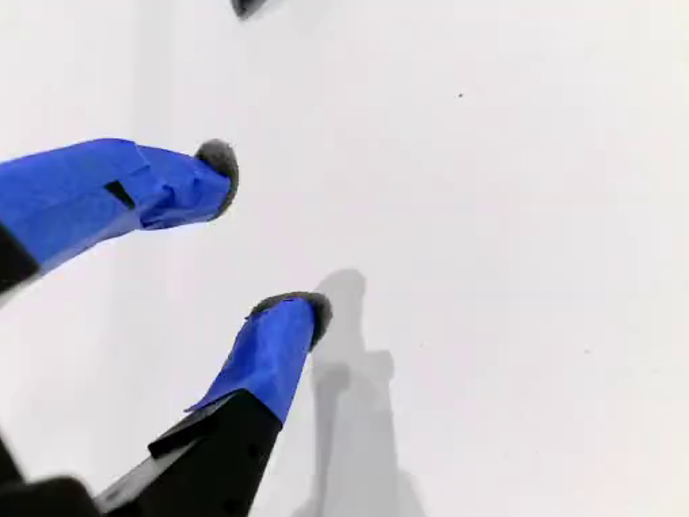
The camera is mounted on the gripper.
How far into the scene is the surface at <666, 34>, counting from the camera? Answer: 11.9 centimeters
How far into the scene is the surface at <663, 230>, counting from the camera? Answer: 11.1 centimeters
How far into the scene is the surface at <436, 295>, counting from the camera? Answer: 14.1 centimeters
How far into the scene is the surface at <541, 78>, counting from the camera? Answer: 13.6 centimeters
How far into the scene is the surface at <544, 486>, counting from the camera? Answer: 11.6 centimeters
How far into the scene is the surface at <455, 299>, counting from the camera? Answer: 13.8 centimeters
